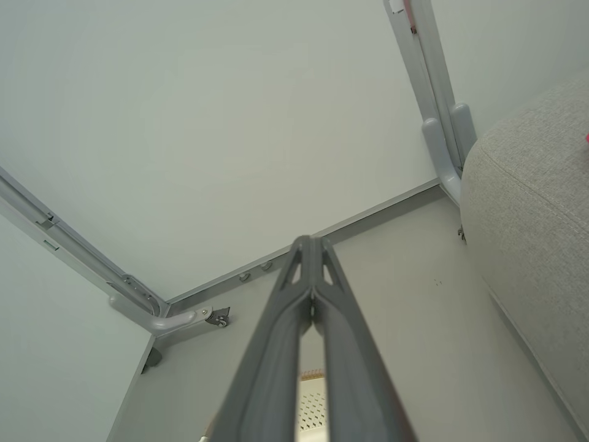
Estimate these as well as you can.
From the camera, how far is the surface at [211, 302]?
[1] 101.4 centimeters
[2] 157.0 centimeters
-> [1] 101.4 centimeters
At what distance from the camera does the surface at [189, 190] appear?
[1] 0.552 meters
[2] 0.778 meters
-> [2] 0.778 meters
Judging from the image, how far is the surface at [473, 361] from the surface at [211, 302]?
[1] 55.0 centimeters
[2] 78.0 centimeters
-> [2] 78.0 centimeters
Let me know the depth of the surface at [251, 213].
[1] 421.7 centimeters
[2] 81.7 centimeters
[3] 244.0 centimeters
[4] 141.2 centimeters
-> [2] 81.7 centimeters
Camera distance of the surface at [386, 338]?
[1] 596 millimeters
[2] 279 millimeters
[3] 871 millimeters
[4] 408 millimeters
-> [1] 596 millimeters
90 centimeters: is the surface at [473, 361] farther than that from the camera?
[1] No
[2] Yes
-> [1] No
